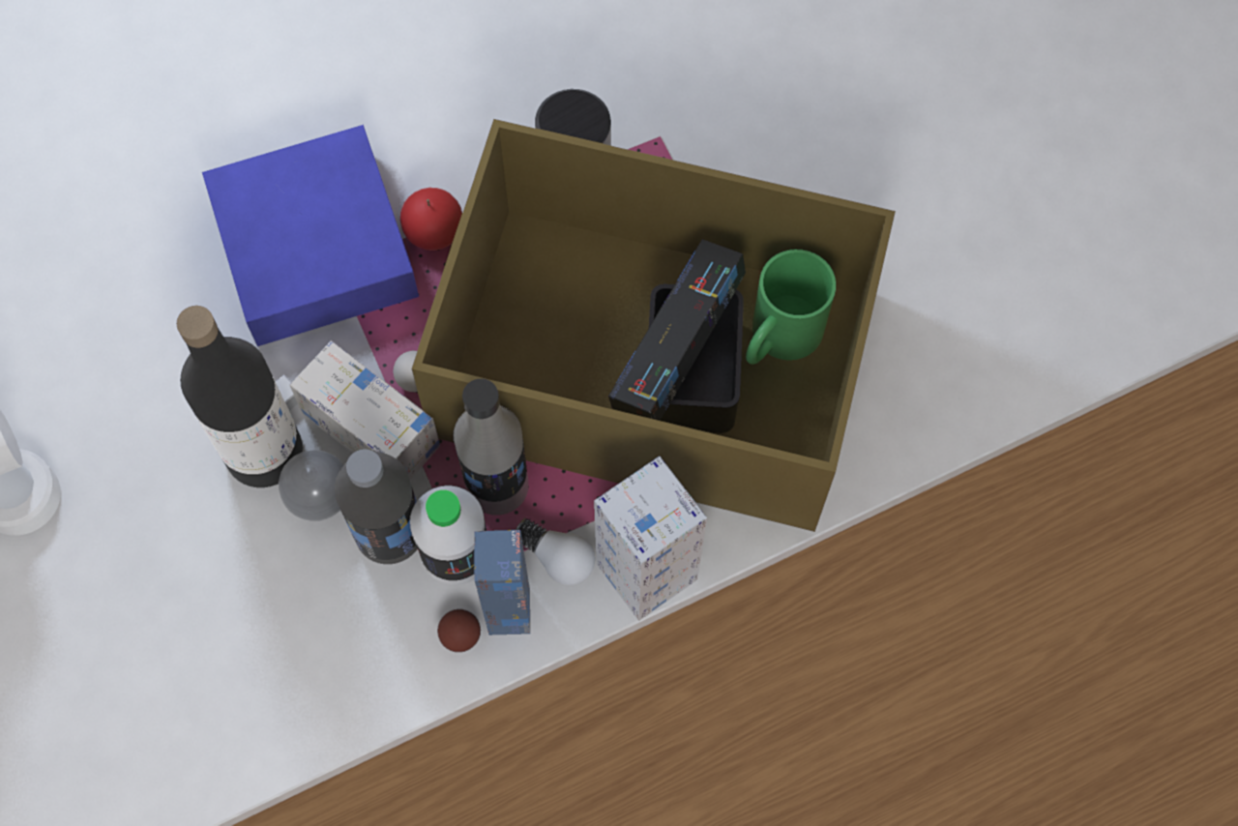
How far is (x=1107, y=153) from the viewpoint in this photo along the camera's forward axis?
6.025ft

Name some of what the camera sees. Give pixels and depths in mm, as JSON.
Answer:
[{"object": "box", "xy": [309, 235], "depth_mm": 1732}]

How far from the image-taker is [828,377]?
173.9 centimetres

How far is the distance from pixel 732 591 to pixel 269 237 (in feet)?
3.191

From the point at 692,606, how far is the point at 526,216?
81.9cm

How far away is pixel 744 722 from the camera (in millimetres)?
2390

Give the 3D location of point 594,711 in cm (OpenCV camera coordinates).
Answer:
(-3.3, 40.1, 239.5)

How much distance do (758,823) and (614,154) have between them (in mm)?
1065

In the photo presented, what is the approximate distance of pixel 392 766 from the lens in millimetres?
2368

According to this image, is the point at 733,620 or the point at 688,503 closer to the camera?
the point at 688,503

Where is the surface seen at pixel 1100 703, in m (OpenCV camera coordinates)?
(0.649, 0.392, 2.401)

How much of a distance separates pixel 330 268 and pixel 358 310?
0.057 meters

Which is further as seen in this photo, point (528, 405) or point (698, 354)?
point (698, 354)

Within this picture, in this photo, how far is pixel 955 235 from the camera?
180.2cm

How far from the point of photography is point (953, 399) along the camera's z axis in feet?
5.697

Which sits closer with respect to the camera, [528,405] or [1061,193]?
[528,405]

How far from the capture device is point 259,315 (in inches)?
66.97

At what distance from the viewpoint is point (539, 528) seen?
1.651 metres
